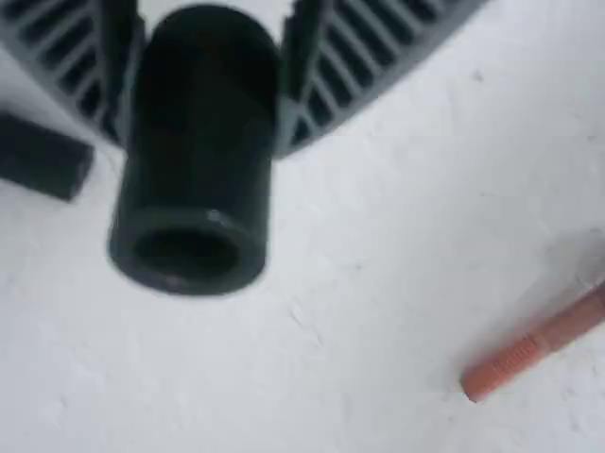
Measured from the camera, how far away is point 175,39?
0.115 m

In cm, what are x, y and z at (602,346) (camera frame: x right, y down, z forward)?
(15.2, 6.3, 21.4)

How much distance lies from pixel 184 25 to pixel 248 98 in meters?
0.027

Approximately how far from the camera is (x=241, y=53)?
4.58 inches

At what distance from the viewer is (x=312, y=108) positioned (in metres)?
0.113

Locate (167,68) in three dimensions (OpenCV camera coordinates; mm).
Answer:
(-34, -40, 113)

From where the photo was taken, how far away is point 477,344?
224 millimetres

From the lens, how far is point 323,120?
4.53 inches

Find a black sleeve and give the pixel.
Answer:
(194, 188)

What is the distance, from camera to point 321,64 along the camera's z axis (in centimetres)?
10.0

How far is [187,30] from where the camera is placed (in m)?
0.116

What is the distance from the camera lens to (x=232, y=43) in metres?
0.116

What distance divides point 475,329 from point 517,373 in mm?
27
